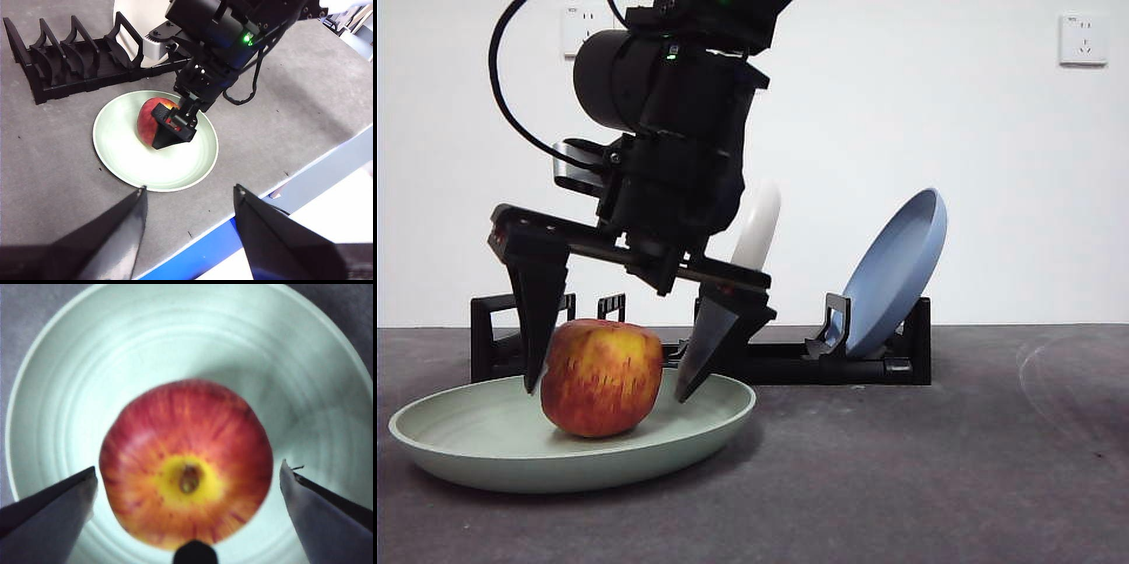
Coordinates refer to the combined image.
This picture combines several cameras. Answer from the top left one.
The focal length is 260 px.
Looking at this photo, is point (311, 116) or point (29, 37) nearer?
point (29, 37)

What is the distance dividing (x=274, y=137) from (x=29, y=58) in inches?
17.15

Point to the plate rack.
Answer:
(64,53)

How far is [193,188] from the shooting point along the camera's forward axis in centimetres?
40.9

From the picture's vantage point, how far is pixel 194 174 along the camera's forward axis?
0.411 m

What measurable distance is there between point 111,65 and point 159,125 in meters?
0.212

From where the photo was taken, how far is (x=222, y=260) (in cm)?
39.2

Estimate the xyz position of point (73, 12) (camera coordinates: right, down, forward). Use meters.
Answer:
(-0.262, -0.287, 0.595)

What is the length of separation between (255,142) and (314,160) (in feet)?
0.402

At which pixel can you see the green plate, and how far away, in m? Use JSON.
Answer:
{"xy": [125, 161], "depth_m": 0.400}

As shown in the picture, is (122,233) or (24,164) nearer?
(122,233)

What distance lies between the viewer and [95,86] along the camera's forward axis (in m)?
0.470

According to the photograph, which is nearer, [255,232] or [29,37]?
[255,232]

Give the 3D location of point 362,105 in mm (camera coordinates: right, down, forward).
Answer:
(437, -89, 678)

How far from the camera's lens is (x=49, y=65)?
0.447 metres

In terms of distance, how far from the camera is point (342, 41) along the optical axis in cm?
87.1

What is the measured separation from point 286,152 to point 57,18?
55.0 centimetres

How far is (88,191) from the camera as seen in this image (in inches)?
14.34

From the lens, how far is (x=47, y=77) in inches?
17.30
